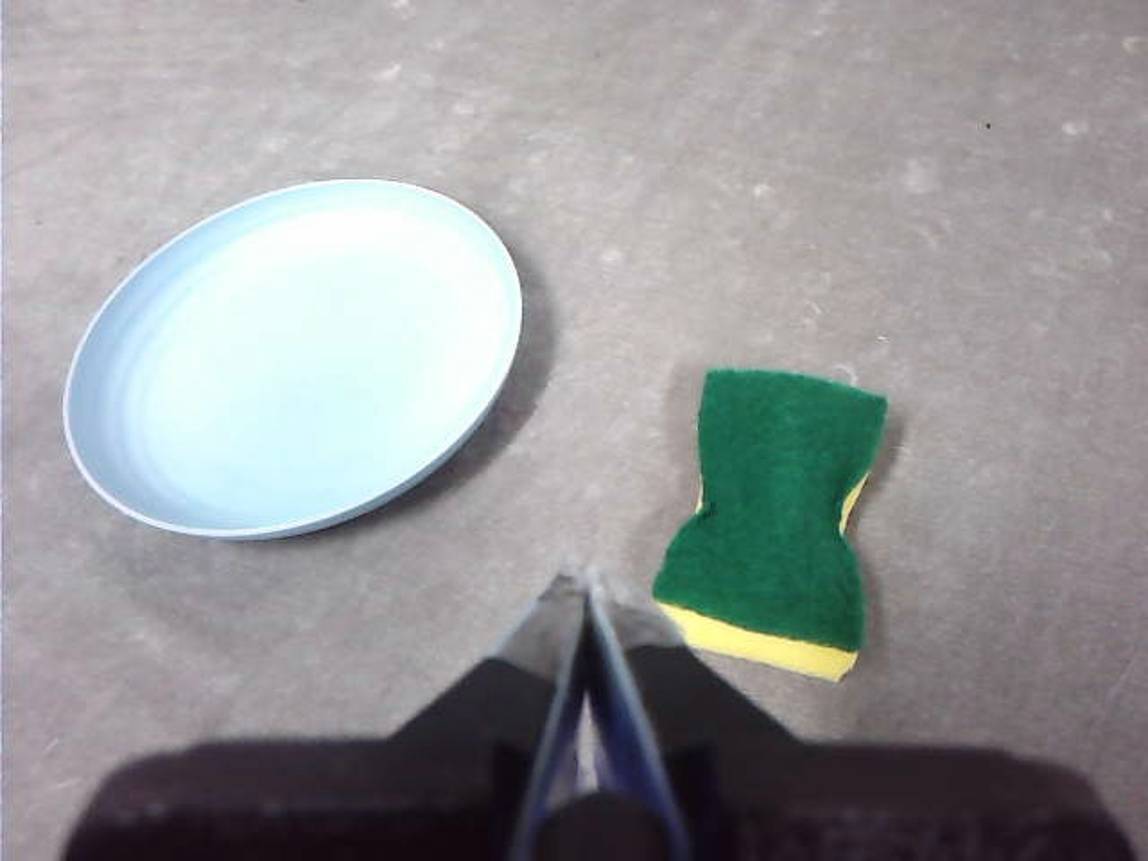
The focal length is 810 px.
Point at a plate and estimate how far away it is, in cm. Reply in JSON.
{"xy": [284, 368], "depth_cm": 36.9}
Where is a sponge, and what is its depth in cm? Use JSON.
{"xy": [759, 582], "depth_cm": 26.0}
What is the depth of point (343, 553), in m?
0.320
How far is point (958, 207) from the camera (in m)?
0.387
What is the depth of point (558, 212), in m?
0.417
